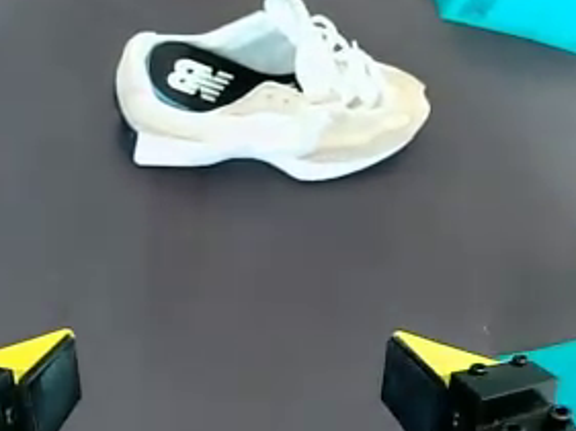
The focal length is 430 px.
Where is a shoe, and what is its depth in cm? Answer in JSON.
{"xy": [271, 87], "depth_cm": 31.0}
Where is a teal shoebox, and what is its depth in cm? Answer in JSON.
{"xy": [566, 1], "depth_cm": 39.7}
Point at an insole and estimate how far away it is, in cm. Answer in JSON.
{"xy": [193, 79], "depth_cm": 34.1}
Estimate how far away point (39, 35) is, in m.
0.450
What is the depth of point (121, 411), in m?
0.324
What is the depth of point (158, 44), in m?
0.324
